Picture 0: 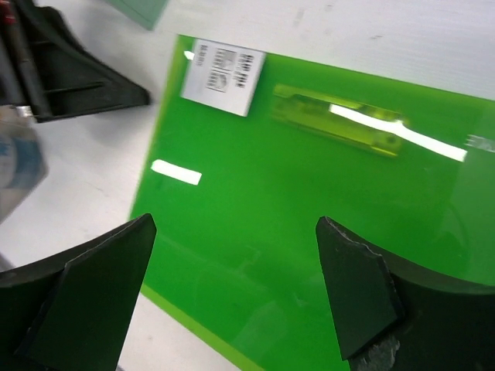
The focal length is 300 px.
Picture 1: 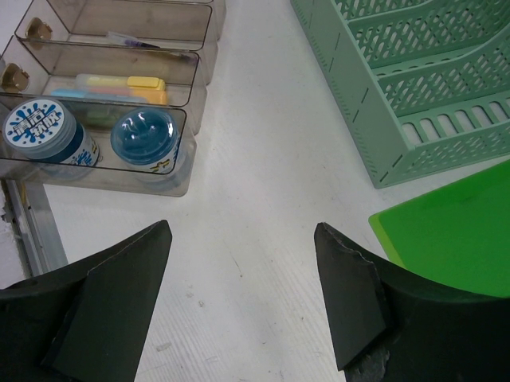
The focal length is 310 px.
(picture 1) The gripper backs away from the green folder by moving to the left.
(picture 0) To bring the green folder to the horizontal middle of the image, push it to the left.
